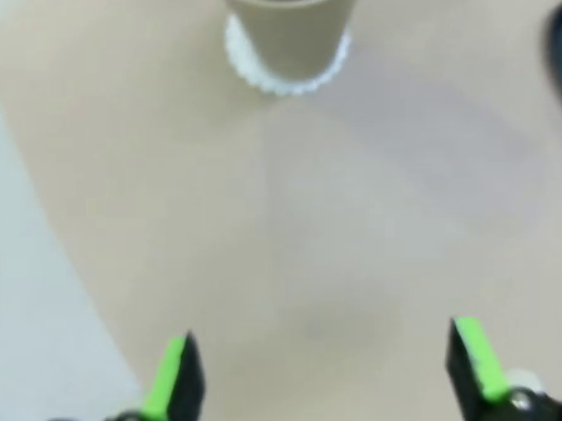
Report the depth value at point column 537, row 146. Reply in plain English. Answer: Close to 33.5 centimeters.
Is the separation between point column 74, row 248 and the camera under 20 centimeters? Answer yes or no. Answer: no
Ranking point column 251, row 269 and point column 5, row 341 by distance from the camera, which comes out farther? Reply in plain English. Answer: Point column 5, row 341 sits farther back.
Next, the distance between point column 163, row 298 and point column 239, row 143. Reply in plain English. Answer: Best guess: 13.6 centimeters.
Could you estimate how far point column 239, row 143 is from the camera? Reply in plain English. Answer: Maybe 34.9 centimeters.
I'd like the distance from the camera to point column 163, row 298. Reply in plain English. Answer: Somewhere near 34.8 centimeters.
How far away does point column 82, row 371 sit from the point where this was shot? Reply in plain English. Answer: Point column 82, row 371 sits about 39.5 centimeters away.
